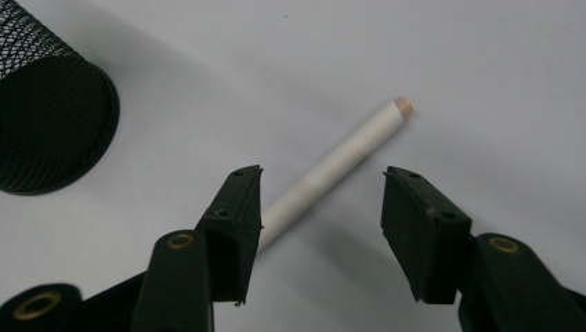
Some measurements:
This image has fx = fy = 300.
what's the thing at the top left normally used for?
holding pens and other desk items

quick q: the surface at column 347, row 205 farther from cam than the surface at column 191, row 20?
No

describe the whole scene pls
Two black gripper fingers reach in from the bottom over a plain pale surface. A white stick with a tan tip lies diagonally, with its lower end partly hidden behind the left finger. Part of a black mesh container shows at the upper left.

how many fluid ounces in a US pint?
There are 16 US fluid ounces in a US pint.

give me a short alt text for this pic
A black robot gripper poised over a white stick on a pale surface, with a black mesh container nearby.

